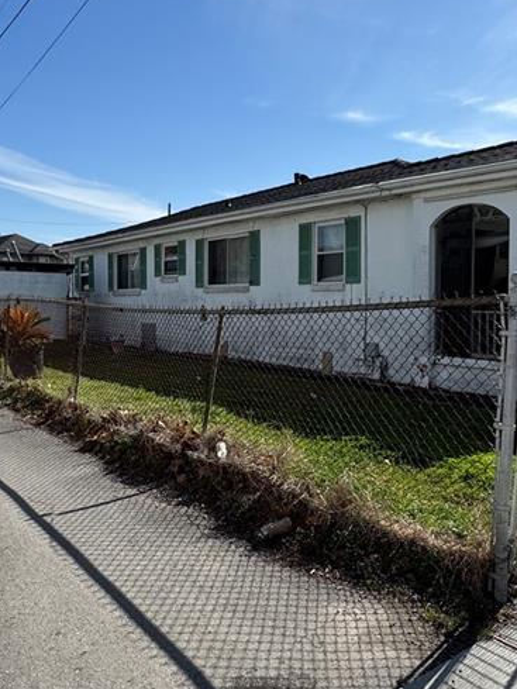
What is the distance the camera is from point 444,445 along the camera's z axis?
246 inches

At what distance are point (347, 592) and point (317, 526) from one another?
0.63 meters

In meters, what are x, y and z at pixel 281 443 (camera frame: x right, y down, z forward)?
(0.20, 0.88, 5.79)

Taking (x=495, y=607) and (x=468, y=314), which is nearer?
(x=495, y=607)

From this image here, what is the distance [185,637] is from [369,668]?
0.84 m

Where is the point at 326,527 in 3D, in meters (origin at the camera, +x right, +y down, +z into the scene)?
(0.42, 1.12, 3.97)

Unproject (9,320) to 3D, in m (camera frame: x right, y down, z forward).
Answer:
(-3.82, -0.38, 9.93)

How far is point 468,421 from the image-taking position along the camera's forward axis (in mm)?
7434

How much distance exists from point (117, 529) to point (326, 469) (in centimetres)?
173

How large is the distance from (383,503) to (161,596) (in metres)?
1.63

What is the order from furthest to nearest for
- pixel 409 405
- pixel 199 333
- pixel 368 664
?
pixel 199 333, pixel 409 405, pixel 368 664

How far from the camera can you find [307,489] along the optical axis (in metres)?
4.26

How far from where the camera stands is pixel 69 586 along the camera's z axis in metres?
3.51

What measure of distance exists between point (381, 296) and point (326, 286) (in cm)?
122

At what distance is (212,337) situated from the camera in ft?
46.1

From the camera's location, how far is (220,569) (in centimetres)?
372

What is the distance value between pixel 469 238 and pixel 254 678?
28.6 feet

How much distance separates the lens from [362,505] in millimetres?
3949

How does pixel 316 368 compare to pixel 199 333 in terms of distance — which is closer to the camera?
pixel 316 368

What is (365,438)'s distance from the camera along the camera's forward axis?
21.0 ft

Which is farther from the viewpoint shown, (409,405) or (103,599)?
(409,405)

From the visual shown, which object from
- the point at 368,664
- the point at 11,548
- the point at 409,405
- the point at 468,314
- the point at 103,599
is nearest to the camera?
the point at 368,664

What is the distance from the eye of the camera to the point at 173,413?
7.04 metres
